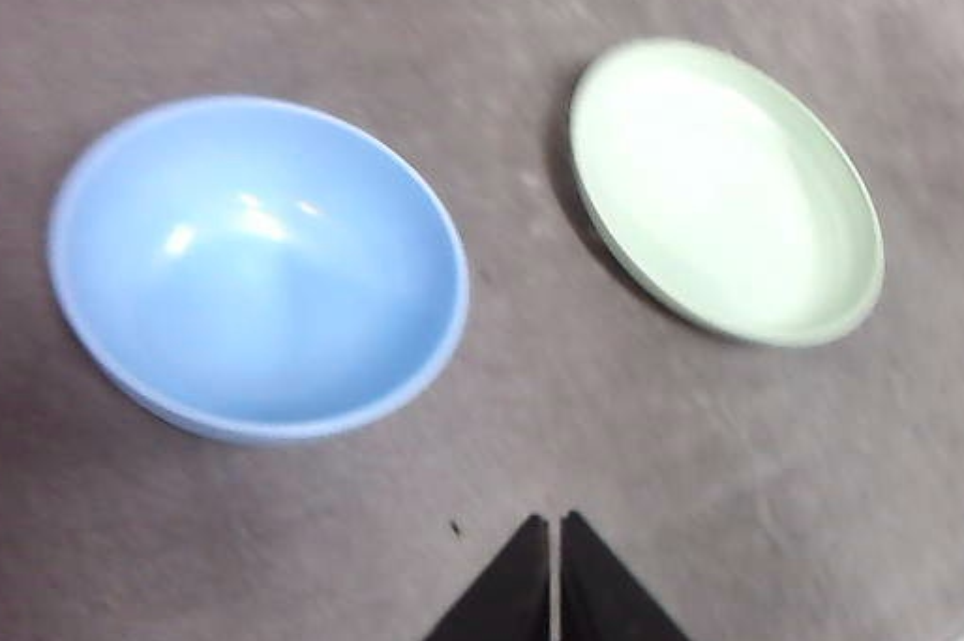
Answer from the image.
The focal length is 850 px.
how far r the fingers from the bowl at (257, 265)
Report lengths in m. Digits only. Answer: 0.25
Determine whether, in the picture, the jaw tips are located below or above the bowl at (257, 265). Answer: below
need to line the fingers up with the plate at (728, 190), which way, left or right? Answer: right
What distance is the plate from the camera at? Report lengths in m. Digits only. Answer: 0.50
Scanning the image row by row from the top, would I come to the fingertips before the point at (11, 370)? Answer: no
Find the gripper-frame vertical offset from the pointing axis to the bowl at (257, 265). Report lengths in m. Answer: 0.02 down
